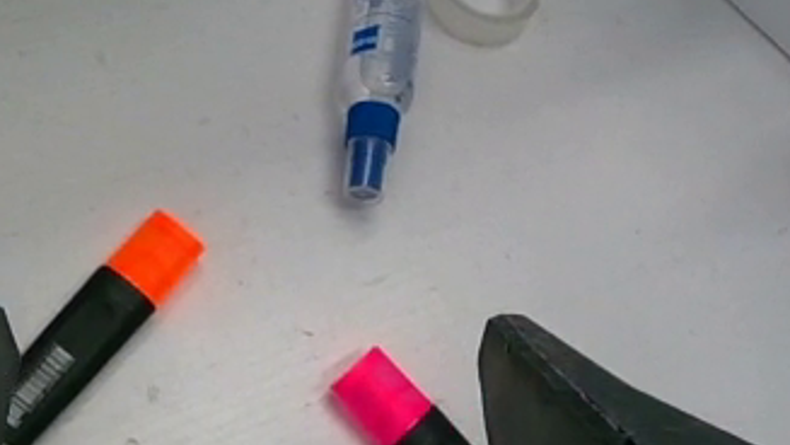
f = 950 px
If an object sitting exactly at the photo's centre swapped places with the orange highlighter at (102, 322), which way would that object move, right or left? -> left
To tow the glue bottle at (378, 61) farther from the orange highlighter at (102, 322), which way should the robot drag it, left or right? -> right
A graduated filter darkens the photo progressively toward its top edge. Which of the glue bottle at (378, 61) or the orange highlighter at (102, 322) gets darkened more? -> the glue bottle
